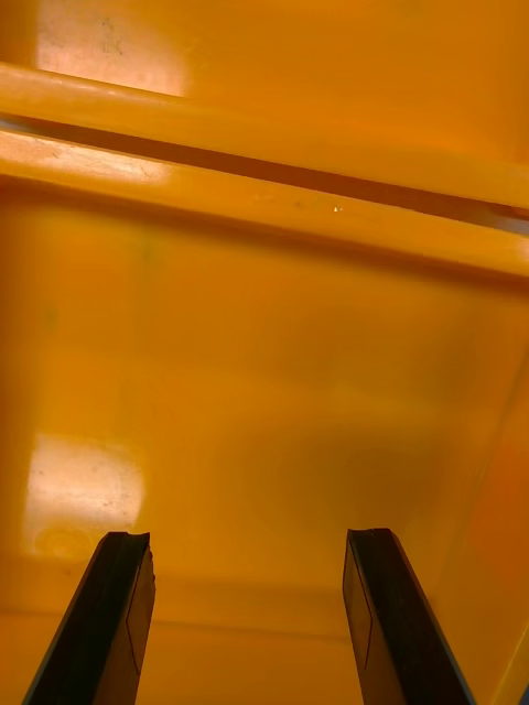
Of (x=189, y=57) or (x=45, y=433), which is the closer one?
(x=189, y=57)

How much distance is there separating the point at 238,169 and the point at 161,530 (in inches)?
8.86

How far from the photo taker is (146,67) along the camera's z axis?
0.199 m

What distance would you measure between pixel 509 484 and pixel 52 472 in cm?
27.3

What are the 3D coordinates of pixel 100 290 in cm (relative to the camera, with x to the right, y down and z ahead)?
(-8.1, -2.7, 23.0)

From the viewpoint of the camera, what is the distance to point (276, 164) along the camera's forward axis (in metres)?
0.158

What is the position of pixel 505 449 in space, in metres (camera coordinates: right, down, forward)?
(0.152, 0.065, 0.260)

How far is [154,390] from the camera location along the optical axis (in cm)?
24.8

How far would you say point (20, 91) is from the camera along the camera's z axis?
0.144m

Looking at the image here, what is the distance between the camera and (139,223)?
22.1cm

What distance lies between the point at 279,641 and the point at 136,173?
32.3cm

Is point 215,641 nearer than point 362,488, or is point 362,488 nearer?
point 362,488

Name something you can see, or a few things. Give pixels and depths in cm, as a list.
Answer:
- bin floor [265,364]: 24.7 cm

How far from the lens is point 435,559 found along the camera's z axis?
11.61 inches

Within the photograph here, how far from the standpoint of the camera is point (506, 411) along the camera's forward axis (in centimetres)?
26.2

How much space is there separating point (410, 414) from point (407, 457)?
0.098 feet

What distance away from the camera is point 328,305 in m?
0.239

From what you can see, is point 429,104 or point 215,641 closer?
point 429,104
